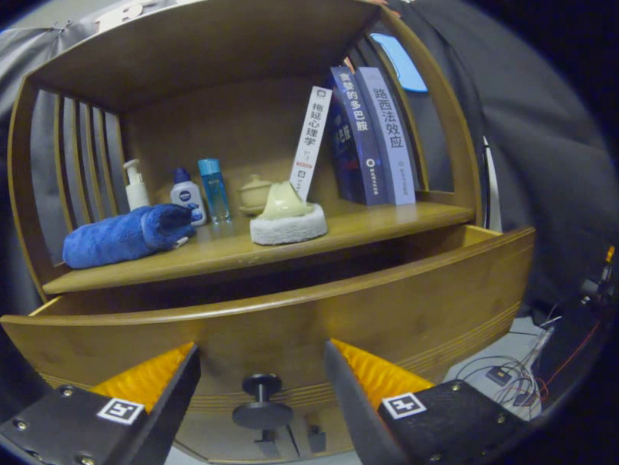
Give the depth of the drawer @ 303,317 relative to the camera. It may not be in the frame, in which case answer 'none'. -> About 13.6 cm
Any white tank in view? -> No
